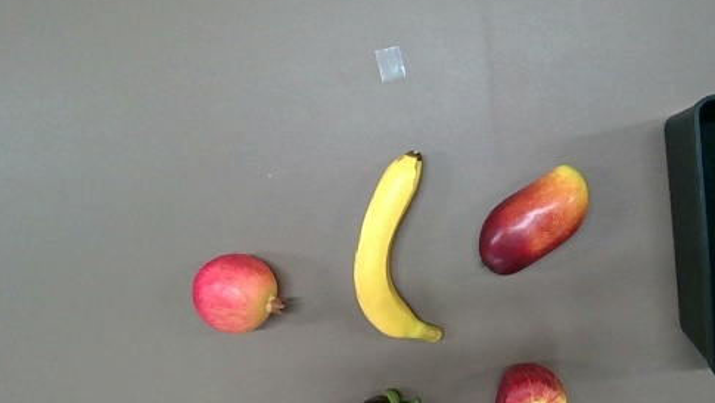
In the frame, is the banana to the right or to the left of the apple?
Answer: left
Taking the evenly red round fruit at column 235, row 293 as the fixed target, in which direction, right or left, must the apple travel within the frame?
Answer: left
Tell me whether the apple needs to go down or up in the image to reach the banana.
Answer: up
